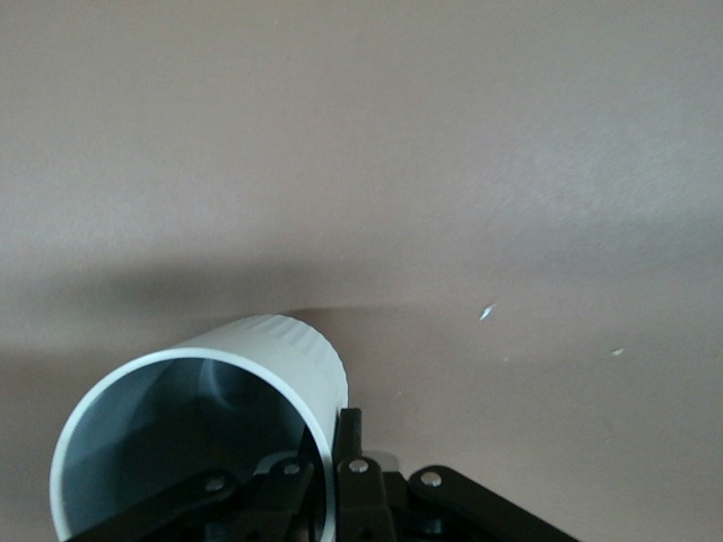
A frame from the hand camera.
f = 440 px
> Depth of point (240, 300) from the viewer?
roughly 234 mm
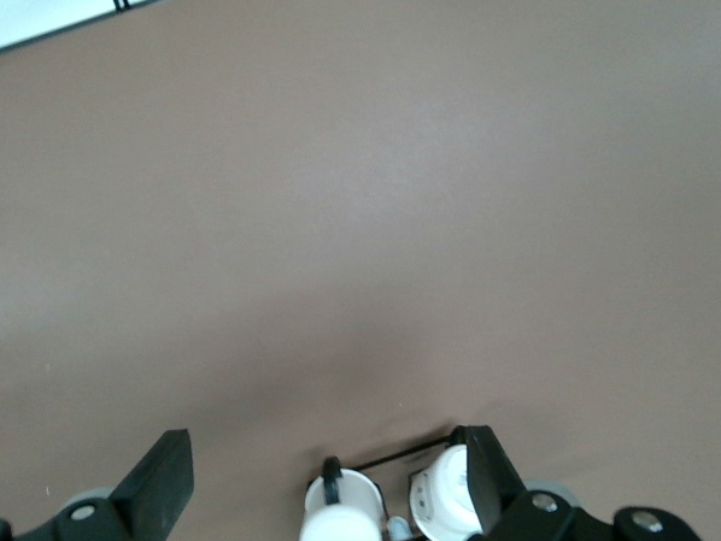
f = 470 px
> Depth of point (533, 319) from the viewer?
roughly 628 mm
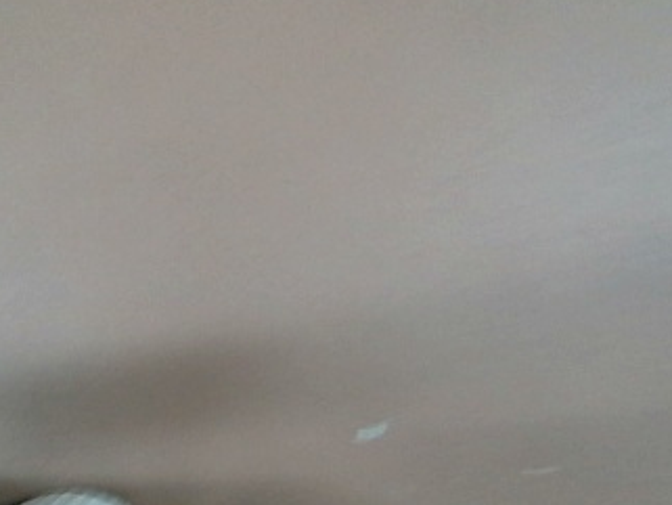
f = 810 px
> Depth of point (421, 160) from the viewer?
roughly 333 mm
